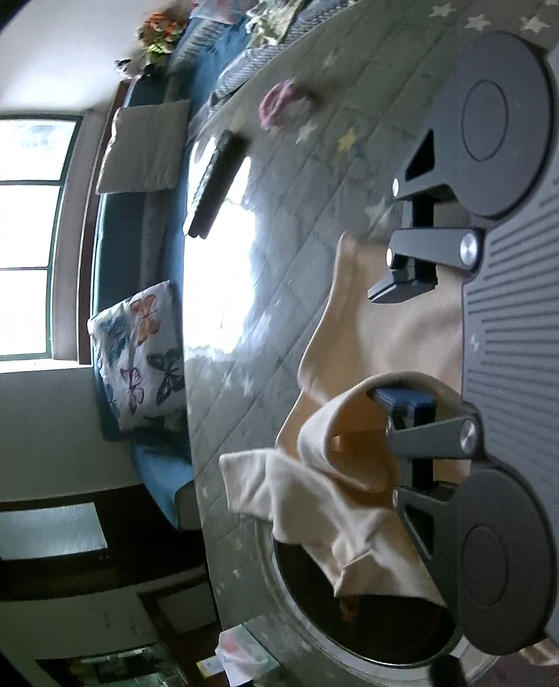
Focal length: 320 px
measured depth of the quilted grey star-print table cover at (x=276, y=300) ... 0.30m
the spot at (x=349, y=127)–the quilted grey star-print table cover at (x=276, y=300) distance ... 0.17m
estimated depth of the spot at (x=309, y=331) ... 0.27m
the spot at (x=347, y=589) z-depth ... 0.22m
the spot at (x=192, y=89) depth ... 1.38m
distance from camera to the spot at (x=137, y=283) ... 1.57m
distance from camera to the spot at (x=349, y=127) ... 0.22m
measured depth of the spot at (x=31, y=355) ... 1.86m
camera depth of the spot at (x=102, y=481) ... 1.60m
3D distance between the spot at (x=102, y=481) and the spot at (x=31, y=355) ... 1.18m
